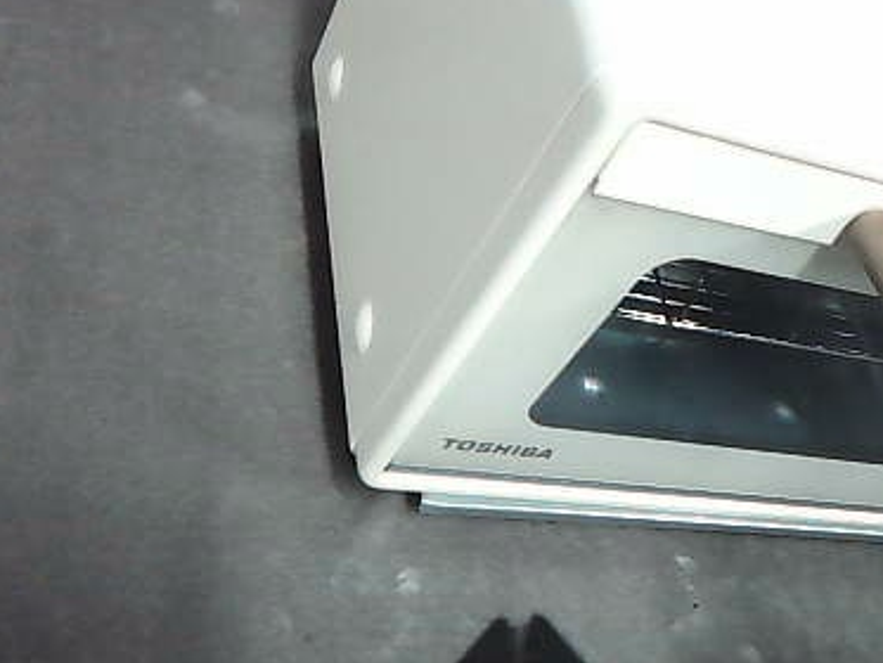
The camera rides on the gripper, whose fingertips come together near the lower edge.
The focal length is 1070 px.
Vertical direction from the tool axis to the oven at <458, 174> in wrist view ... up
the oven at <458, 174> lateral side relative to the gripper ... left
